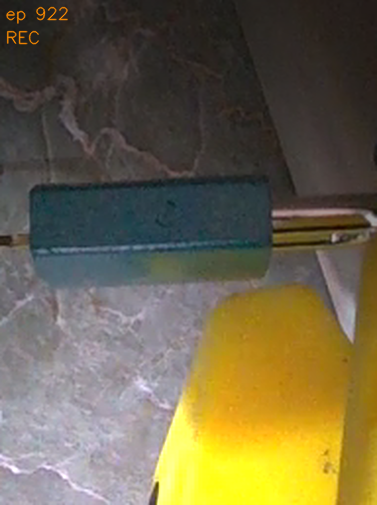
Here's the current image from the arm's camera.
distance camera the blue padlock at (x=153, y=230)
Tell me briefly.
The depth is 81 millimeters.
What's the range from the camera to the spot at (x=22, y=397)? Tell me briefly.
149 millimeters or so.
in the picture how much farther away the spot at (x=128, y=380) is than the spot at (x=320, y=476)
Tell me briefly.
58 millimeters, approximately.
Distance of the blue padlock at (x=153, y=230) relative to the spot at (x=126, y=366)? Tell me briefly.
I'd say 80 millimeters.
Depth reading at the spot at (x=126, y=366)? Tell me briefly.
Its depth is about 156 millimeters.
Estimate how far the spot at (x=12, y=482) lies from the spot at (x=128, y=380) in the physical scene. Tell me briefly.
roughly 32 millimeters
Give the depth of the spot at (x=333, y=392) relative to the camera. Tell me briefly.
Somewhere near 103 millimeters.
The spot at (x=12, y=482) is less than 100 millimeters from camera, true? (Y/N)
N
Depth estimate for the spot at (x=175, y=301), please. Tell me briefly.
Depth: 153 millimeters.
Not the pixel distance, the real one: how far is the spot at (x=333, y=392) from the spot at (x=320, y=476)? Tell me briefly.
Around 11 millimeters, point to point.
